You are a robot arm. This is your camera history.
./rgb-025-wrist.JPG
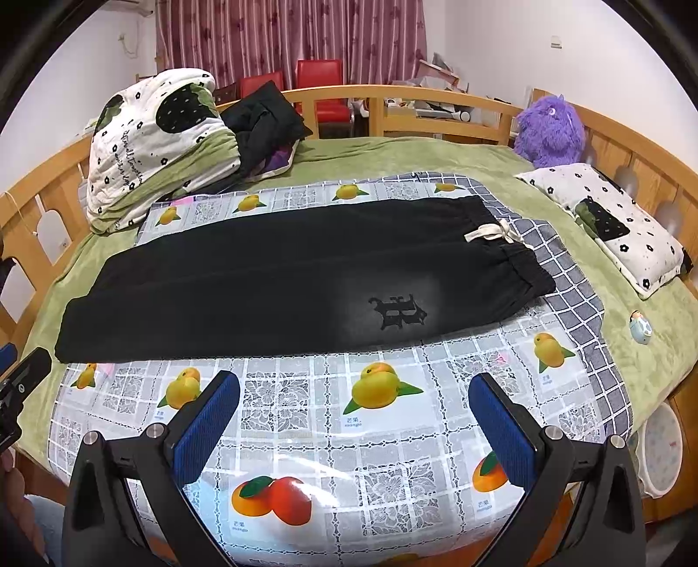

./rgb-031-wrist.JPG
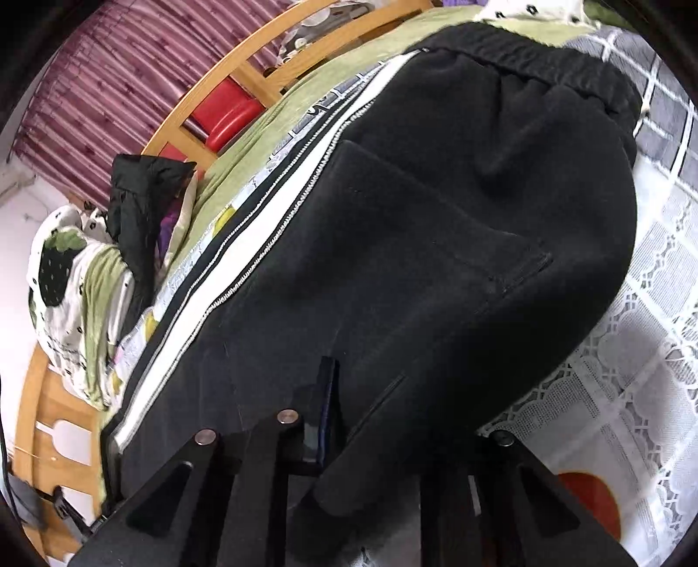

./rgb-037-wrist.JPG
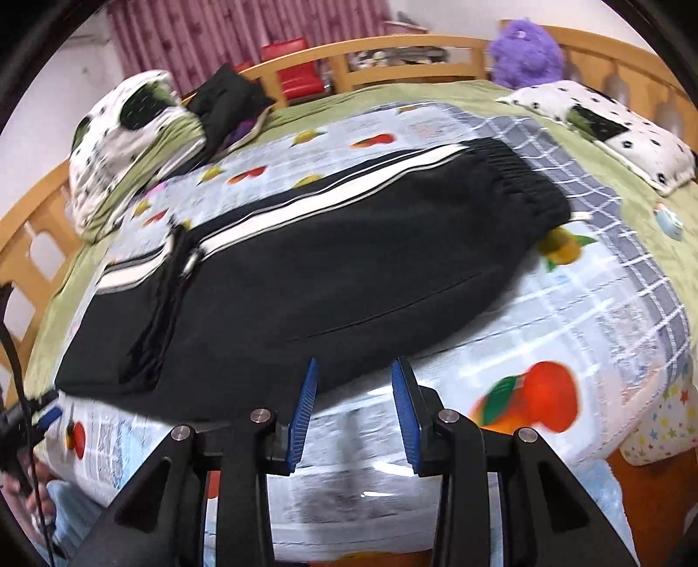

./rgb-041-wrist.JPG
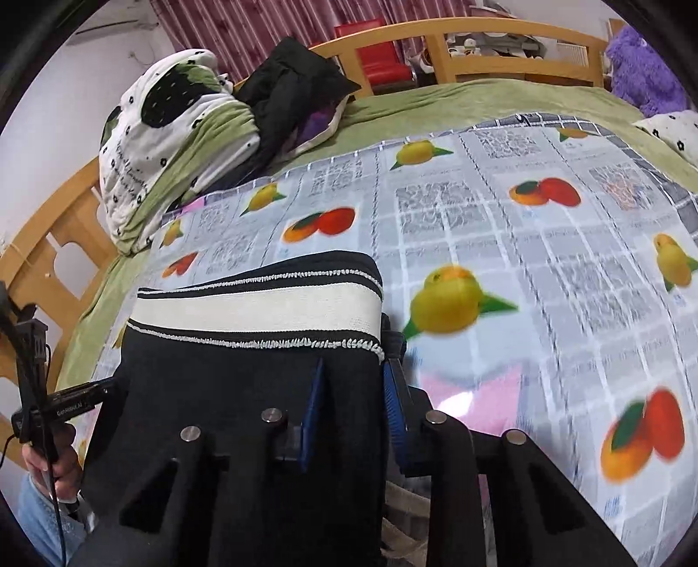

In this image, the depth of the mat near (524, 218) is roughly 0.20 metres.
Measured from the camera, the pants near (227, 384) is 0.15 metres away.
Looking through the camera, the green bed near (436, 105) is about 0.50 metres away.
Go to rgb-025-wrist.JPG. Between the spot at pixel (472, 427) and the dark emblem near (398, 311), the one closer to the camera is the spot at pixel (472, 427).
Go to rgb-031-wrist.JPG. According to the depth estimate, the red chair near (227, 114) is 1.28 metres from the camera.
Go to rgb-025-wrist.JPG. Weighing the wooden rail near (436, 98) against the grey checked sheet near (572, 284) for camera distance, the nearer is the grey checked sheet.
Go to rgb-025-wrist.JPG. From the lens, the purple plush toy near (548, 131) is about 0.75 metres away.
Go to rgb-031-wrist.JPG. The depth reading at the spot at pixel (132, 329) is 0.42 metres.
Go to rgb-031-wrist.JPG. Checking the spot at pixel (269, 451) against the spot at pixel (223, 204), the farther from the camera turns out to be the spot at pixel (223, 204).
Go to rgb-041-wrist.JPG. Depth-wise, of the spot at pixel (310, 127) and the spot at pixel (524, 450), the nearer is the spot at pixel (524, 450).
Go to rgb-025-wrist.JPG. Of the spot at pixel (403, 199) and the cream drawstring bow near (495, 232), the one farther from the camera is the spot at pixel (403, 199).
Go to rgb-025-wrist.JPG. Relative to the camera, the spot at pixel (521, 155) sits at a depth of 0.97 metres.
